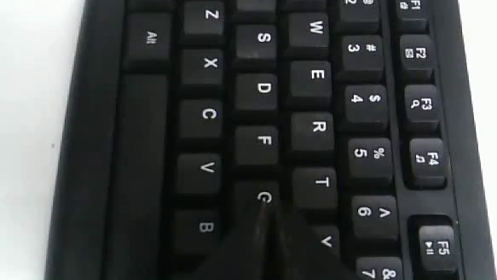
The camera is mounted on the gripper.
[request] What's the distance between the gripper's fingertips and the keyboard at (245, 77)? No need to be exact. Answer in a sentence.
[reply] The keyboard sits 6 cm from the gripper's fingertips.
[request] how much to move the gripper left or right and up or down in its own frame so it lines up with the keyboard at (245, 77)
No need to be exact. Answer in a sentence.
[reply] Go 1 cm left and 4 cm up.
